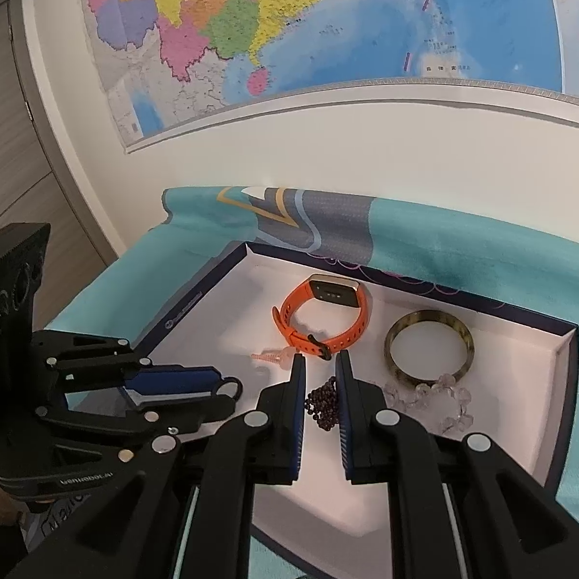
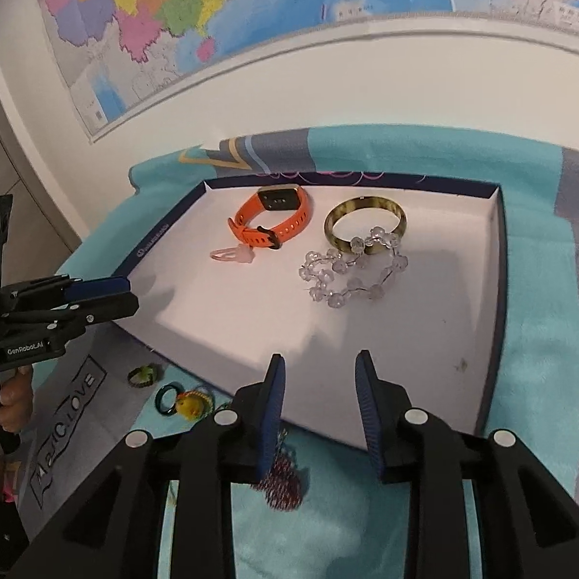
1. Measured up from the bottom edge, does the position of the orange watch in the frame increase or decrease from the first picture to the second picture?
increase
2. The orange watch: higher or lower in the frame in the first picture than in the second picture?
lower
